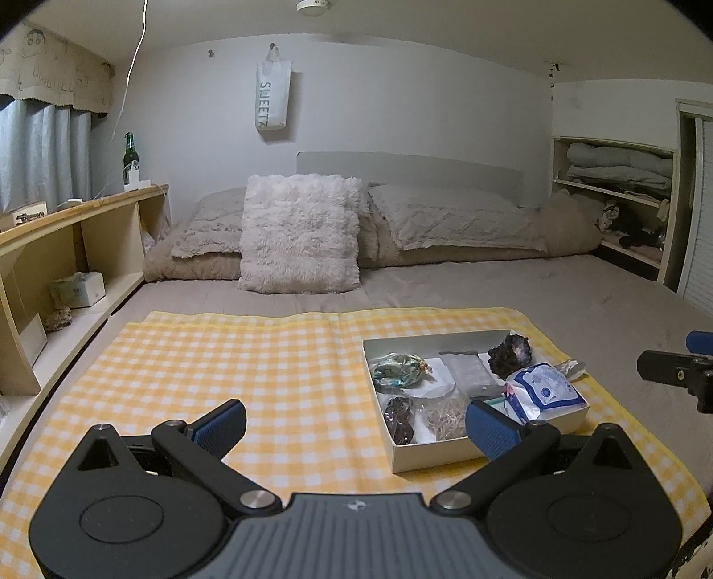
> What's the range from the camera to point (555,201)?
From the lens, point (555,201) is about 55 inches away.
> What's the range from the camera to the bed seen at (579,290)?
From the lens, the bed seen at (579,290) is about 38 inches away.
> What's the range from the camera to point (111,373)?
From the lens, point (111,373) is about 20 inches away.
> What's the range from the camera to point (381,322)?
From the lens, point (381,322) is about 30 inches away.
> What's the range from the camera to the yellow checked cloth seen at (268,370)?
From the lens, the yellow checked cloth seen at (268,370) is about 24 inches away.
> What's the range from the camera to the whole white box seen at (446,454)?
From the lens, the whole white box seen at (446,454) is about 15 inches away.
> What's the distance between the bed seen at (579,290) and the yellow checked cloth seen at (268,370)?
The bed seen at (579,290) and the yellow checked cloth seen at (268,370) are 41 inches apart.
